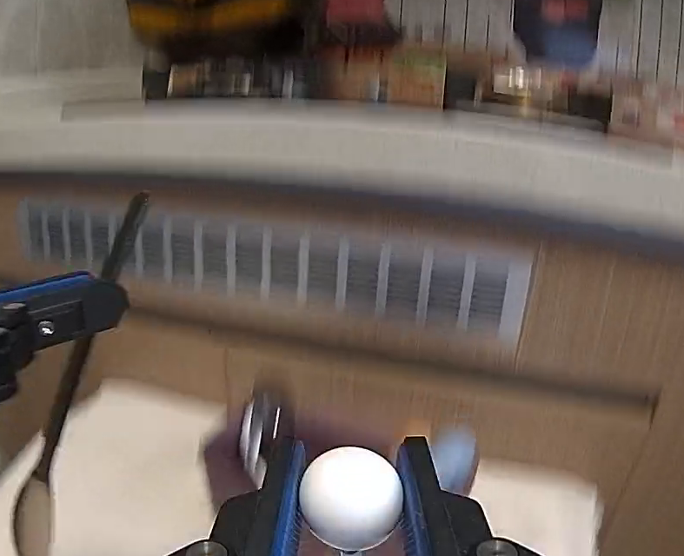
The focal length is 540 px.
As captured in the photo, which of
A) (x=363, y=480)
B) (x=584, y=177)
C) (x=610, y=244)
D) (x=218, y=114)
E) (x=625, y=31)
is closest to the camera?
(x=363, y=480)

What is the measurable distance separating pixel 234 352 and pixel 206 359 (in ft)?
0.13

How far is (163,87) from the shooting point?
0.71 metres

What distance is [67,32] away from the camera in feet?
2.66

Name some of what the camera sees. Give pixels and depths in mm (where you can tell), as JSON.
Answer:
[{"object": "blurred utensil holder", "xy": [266, 427]}, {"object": "small metal utensil", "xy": [350, 497], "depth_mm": 99}, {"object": "white table", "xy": [144, 488], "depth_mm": 450}]

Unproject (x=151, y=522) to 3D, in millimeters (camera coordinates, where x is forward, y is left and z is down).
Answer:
(413, 168, 212)

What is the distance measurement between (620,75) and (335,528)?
38.25 inches

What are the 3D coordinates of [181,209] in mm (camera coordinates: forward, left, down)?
(512, 159, -69)

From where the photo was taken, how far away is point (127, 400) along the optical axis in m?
0.58

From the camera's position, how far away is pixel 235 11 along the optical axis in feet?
1.99

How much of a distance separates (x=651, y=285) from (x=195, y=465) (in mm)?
454

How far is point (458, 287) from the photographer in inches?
17.98

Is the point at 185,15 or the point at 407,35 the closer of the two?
the point at 185,15

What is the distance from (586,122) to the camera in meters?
0.56

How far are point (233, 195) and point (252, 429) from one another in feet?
0.71

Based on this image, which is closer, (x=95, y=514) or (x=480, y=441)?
(x=95, y=514)

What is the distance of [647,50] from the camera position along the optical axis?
786mm

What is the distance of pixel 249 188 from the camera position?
1.590 feet
